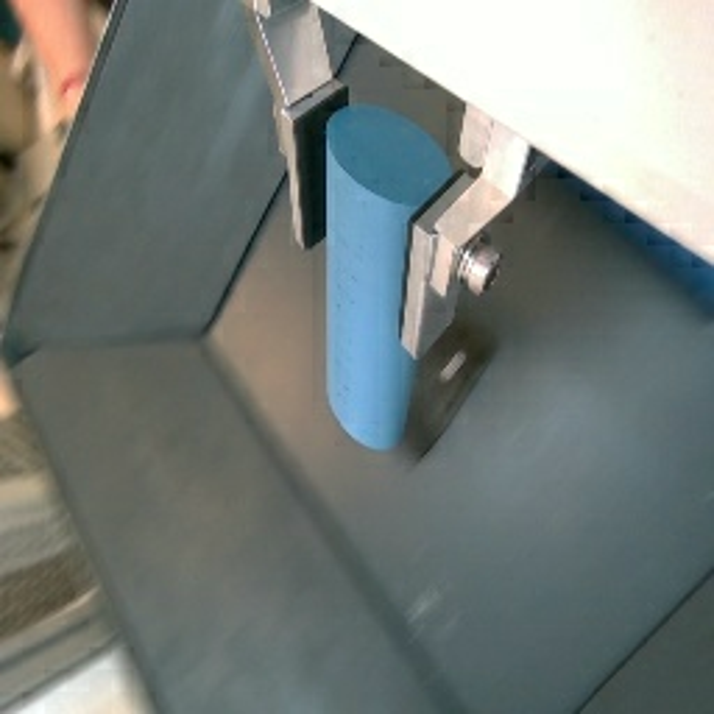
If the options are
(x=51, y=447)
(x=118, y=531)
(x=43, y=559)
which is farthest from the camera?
(x=43, y=559)

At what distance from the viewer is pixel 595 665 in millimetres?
370

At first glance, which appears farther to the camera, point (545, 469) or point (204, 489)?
point (204, 489)

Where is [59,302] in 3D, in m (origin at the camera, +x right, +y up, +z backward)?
(-0.354, 0.050, -0.528)

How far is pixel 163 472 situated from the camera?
1.615 ft

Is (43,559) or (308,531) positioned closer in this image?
(308,531)

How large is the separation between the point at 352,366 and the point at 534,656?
13.66 inches

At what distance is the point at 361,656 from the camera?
17.05 inches

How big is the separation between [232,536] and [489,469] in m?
0.27

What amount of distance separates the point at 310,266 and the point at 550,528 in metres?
0.32

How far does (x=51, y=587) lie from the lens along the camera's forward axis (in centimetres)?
76.2

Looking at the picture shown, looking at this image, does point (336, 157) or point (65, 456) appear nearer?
point (336, 157)

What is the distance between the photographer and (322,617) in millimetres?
444

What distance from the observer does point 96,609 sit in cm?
42.6

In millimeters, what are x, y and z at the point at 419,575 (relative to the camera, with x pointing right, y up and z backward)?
(71, -166, -439)

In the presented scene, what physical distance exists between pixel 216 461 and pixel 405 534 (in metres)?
0.23

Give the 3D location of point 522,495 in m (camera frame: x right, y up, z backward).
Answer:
(0.160, -0.096, -0.400)

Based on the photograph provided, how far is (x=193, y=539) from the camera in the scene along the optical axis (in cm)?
46.3

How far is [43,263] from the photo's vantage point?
1.670 feet

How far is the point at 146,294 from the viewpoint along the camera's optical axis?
54.0cm

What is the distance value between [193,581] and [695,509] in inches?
17.94

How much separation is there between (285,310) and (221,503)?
0.590ft

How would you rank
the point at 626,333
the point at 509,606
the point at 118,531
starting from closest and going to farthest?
the point at 626,333
the point at 509,606
the point at 118,531
